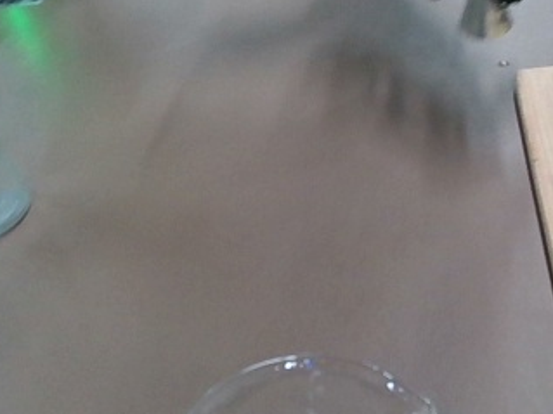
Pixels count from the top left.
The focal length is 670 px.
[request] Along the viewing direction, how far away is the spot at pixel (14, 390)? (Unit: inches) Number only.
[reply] 17.4
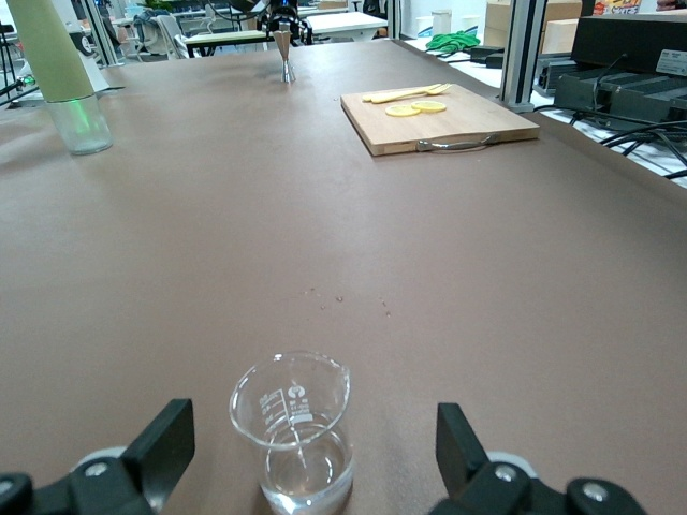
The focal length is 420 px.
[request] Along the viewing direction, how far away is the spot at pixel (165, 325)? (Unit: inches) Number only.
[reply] 11.6
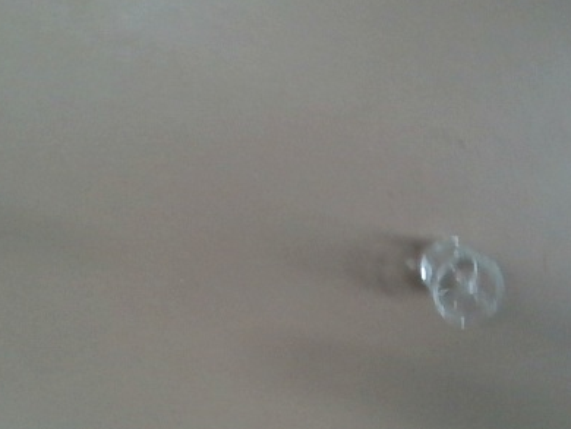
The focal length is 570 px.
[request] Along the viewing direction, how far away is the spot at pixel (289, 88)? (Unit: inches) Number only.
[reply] 16.5
